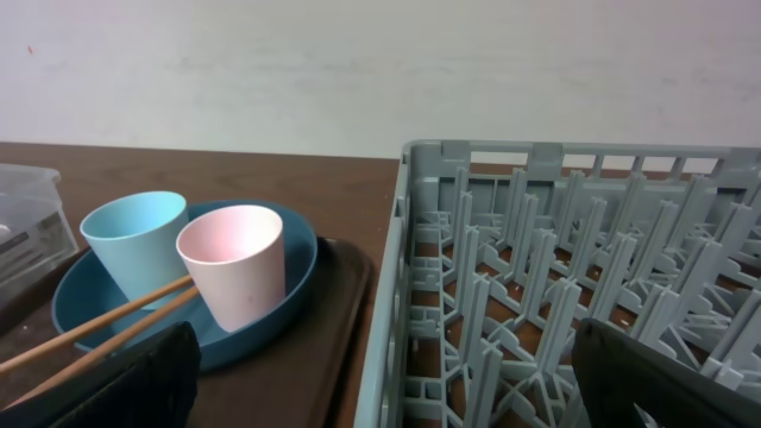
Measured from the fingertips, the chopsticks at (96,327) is ten inches away.
